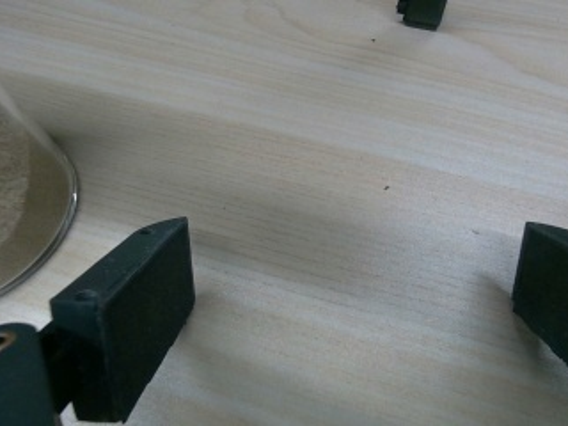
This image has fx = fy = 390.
Q1. Between the point at column 121, row 34 and the point at column 485, row 389, which is further from where the shot was taken?
A1. the point at column 121, row 34

Q2. Depth of the point at column 544, row 27 from the viewer, in centimetres? A rough figure will do.
A2. 15 cm

Q3. Compare the point at column 64, row 146 with the point at column 426, row 306: which one is closer to the camera?
A3. the point at column 426, row 306

Q4. I need to know if the point at column 236, row 304 is closer than 4 cm to the camera.
A4. no

Q5. How far does the point at column 64, row 327 lie from the point of view of this shot, in centimetres? A rough figure will do.
A5. 6 cm

Q6. The point at column 544, row 27 from the point at column 64, row 146, distance, in centimetres? A rough figure will do.
A6. 18 cm

